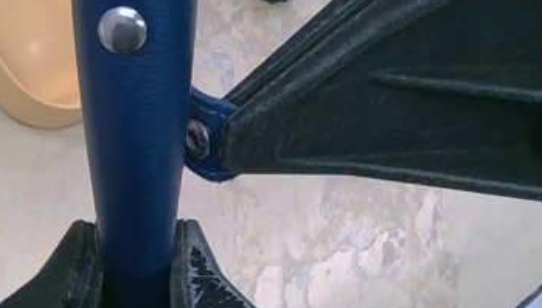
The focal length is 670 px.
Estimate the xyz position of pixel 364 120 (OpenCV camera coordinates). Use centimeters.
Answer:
(1.9, -0.7, 14.8)

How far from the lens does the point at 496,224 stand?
2.065 ft

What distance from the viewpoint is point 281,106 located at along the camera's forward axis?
5.53 inches

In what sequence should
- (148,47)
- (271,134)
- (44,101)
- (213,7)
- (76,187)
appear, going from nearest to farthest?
(148,47)
(271,134)
(44,101)
(76,187)
(213,7)

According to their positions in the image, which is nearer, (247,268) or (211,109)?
(211,109)

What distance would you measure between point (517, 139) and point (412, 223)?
16.29 inches

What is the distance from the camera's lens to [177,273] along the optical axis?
0.108 m

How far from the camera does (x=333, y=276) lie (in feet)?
1.643

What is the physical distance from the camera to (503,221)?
638 millimetres

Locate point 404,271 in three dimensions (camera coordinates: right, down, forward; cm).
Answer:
(10.1, 9.1, 54.4)

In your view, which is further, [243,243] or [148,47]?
[243,243]

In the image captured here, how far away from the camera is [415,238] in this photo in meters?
0.564

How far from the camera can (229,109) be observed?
0.144 metres

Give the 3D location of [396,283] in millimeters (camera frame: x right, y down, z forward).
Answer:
(94, 99, 535)

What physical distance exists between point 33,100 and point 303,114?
26.3 cm

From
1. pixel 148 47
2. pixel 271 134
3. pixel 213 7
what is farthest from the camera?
pixel 213 7

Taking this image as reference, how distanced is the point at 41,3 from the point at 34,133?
89 millimetres

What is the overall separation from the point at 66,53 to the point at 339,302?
26.1 centimetres

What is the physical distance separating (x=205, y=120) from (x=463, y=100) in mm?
57

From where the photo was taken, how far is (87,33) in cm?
9.1

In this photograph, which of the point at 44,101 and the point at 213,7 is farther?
the point at 213,7

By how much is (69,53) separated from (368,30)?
327 mm

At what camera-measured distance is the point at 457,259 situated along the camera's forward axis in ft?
1.915
